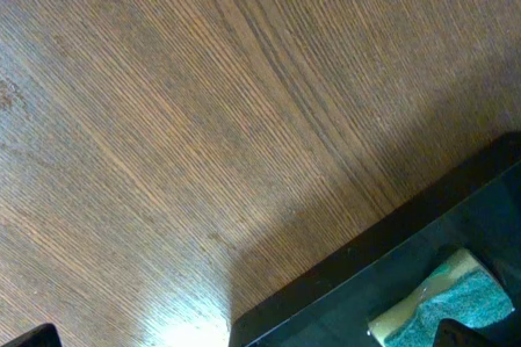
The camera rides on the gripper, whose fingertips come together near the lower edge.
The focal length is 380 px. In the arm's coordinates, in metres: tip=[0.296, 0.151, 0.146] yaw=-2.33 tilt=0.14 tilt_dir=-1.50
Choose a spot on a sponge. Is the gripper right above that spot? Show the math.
Sponge: pixel (454, 308)
Going straight down, the gripper lands at: (226, 178)
Gap right in the picture ≈ 0.160 m
Gap up in the picture ≈ -0.093 m
Picture right, in the arm's axes = (cos(yaw), sin(yaw)) = (cos(-2.33), sin(-2.33)) = (-0.688, -0.725)
Picture up, in the arm's axes = (-sin(yaw), cos(yaw)) = (0.725, -0.688)
Move = gap right × picture right + gap up × picture up = 0.160 × (-0.688, -0.725) + (-0.093) × (0.725, -0.688) = (-0.178, -0.052) m
New position = tip + move = (0.296, 0.151) + (-0.178, -0.052) = (0.118, 0.099) m
Distance to move = √((-0.178)² + (-0.052)²) = 0.185 m
Lined up (within 0.02 m)? 0.185 ≥ 0.02, so no
